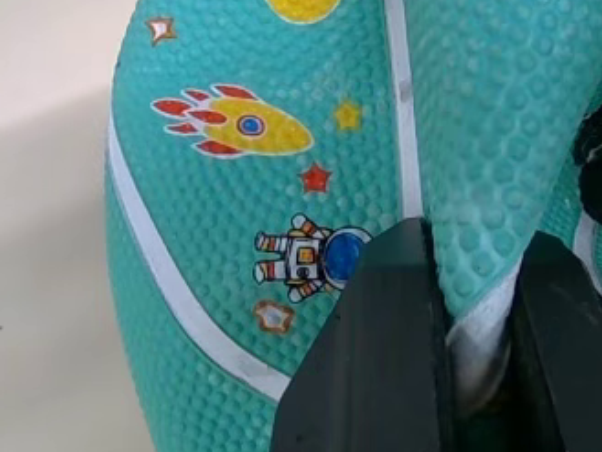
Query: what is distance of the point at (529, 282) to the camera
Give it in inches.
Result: About 2.8 in.
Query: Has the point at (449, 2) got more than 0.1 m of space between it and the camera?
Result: Nope.
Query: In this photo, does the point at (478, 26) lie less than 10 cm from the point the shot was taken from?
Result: Yep.
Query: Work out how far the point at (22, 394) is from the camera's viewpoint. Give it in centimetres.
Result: About 19.5 cm.
